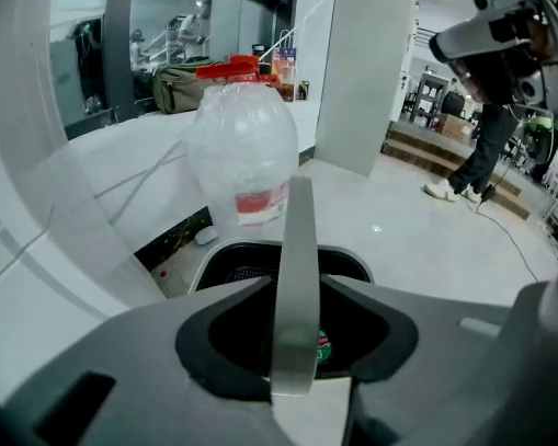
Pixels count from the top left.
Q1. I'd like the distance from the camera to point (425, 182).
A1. Approximately 94.0 cm

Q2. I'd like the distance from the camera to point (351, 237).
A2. Approximately 59.9 cm

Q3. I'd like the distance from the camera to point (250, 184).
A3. Approximately 33.1 cm

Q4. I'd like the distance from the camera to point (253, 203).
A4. Approximately 37.2 cm

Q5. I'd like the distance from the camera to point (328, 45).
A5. Approximately 58.0 cm

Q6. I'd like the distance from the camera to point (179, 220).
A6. Approximately 49.4 cm

